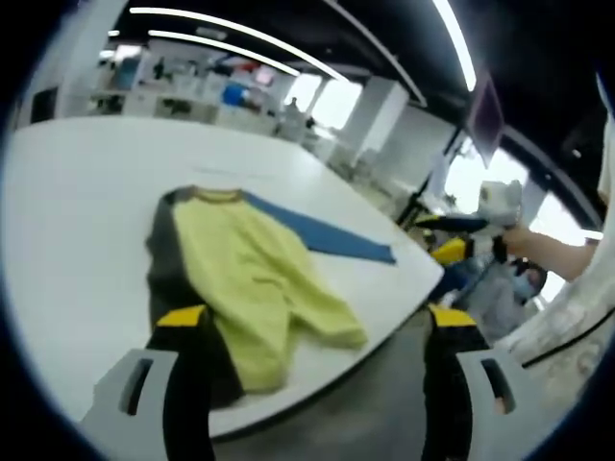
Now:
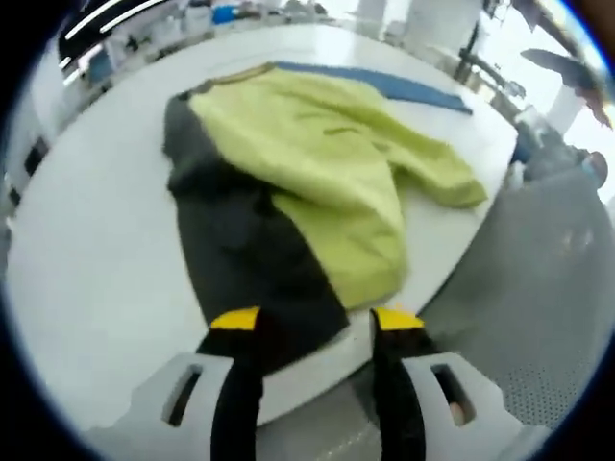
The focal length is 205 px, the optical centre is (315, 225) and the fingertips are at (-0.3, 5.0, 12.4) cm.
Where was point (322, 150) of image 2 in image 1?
[247, 293]
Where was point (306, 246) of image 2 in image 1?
[226, 350]
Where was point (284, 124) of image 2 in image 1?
[230, 261]
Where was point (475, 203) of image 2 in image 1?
[358, 343]
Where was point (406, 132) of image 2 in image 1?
[313, 289]
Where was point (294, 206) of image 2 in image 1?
[223, 326]
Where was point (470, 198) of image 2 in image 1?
[353, 340]
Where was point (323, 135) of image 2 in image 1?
[251, 281]
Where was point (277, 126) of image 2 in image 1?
[224, 261]
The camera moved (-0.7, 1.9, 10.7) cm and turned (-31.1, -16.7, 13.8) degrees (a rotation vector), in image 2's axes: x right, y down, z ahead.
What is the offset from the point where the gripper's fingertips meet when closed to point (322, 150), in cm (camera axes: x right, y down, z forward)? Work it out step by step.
Match in image 1: (247, 293)
Lens distortion: too large to triangulate
Estimated depth ≈ 16.4 cm
Right of the camera ≈ 0.6 cm
Down from the camera ≈ -6.3 cm
Offset = (right, down, depth) − fingertips = (0.6, -6.3, 16.4) − (-0.3, 5.0, 12.4) = (0.9, -11.3, 4.0) cm
Would the fingertips close on that exact spot? no
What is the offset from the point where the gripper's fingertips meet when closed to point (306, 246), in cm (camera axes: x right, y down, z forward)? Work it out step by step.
Match in image 1: (226, 350)
Lens distortion: too large to triangulate
Estimated depth ≈ 13.4 cm
Right of the camera = (x − centre x) × depth ÷ focal length = (306 − 315) × 13.4 ÷ 205 = -0.6 cm
Down from the camera = (y − centre y) × depth ÷ focal length = (246 − 225) × 13.4 ÷ 205 = 1.4 cm
Offset = (right, down, depth) − fingertips = (-0.6, 1.4, 13.4) − (-0.3, 5.0, 12.4) = (-0.3, -3.6, 1.0) cm
Would the fingertips close on that exact spot? no
